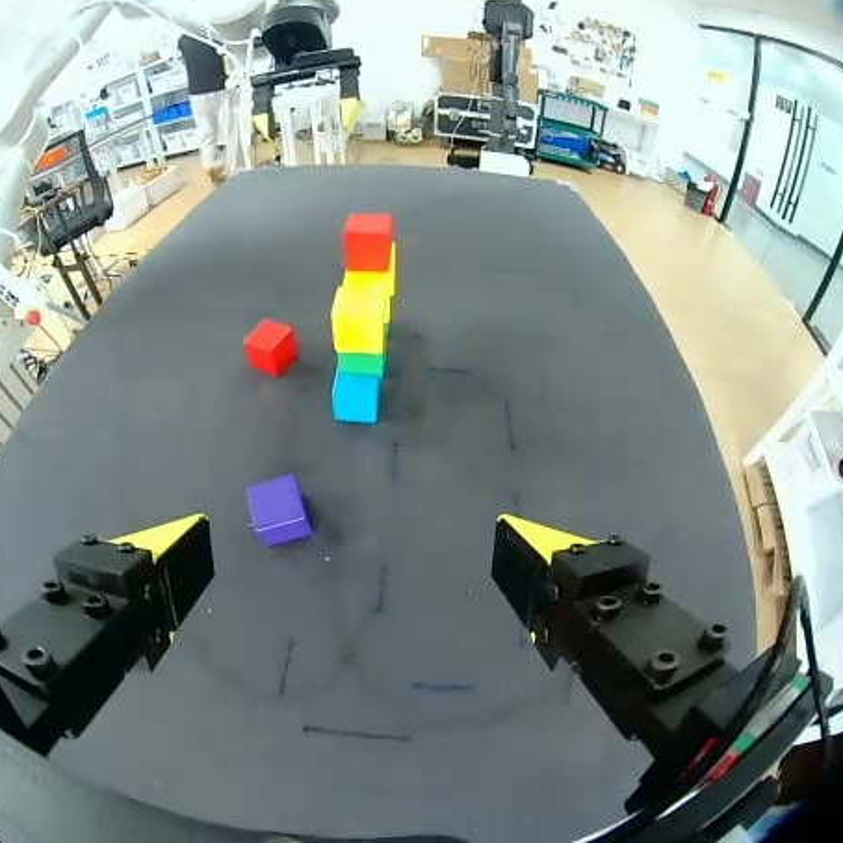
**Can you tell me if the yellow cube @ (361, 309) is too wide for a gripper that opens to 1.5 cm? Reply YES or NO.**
YES

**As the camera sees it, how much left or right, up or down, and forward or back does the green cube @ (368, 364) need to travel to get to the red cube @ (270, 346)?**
Left: 7.6 cm, then up: 1.7 cm, then forward: 3.8 cm

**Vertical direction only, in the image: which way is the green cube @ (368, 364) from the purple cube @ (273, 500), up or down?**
Up

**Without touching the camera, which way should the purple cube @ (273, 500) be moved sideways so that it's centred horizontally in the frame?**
Right

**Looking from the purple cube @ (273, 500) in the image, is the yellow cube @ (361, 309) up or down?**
Up

